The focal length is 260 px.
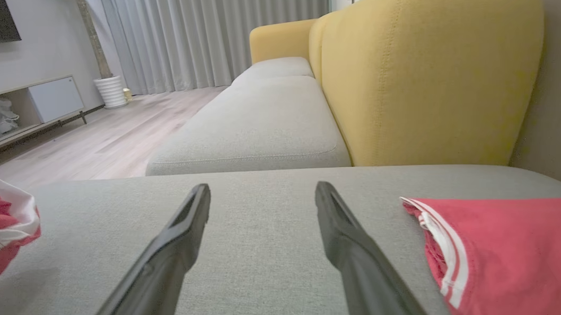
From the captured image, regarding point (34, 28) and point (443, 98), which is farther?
point (34, 28)

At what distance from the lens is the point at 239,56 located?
373.1 cm

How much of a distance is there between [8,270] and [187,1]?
3.954 metres

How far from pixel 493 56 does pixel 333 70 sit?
62.3 centimetres

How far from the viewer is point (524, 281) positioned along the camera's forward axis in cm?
21.2

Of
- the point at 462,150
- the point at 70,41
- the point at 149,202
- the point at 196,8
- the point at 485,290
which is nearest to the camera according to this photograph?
the point at 485,290

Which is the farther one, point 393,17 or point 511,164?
point 511,164

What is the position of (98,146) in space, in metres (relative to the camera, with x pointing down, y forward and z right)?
(-0.085, 1.913, -1.414)

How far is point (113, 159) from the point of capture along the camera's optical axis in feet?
5.432

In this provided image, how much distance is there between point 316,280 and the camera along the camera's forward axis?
0.258 meters

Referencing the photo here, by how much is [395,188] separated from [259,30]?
9.199ft

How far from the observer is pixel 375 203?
14.58 inches

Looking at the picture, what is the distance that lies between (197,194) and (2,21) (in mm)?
3331

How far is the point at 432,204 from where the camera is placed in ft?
1.023

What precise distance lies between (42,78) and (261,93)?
278.9 cm

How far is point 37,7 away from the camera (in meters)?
2.470

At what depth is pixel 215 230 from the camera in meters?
0.333

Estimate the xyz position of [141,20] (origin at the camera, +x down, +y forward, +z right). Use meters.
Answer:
(-1.916, 3.538, -1.936)

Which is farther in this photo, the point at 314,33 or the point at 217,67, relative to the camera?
the point at 217,67

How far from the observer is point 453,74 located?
1.655 feet

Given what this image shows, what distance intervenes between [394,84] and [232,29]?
3.560m

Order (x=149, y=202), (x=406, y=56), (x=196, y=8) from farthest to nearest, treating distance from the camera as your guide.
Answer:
(x=196, y=8)
(x=406, y=56)
(x=149, y=202)

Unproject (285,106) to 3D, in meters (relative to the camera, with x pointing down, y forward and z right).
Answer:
(-0.180, 0.943, 0.014)
